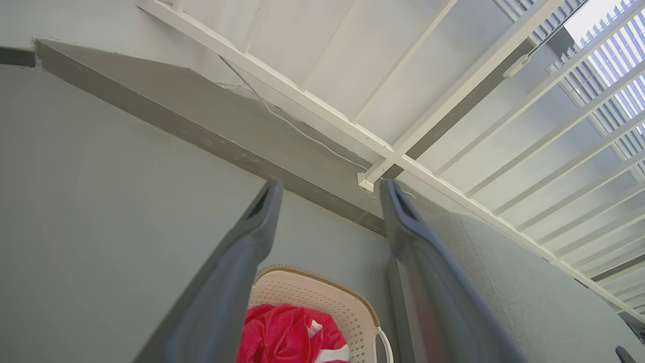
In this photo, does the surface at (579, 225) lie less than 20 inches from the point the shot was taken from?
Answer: no
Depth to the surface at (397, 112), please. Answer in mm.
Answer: around 1024 millimetres
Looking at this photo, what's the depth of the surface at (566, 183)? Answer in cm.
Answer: around 103.7 centimetres
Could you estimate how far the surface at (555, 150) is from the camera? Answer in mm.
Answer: around 1089 millimetres
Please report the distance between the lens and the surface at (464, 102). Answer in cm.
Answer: around 91.8 centimetres
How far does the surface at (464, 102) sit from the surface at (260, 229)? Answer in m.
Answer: around 1.050 metres
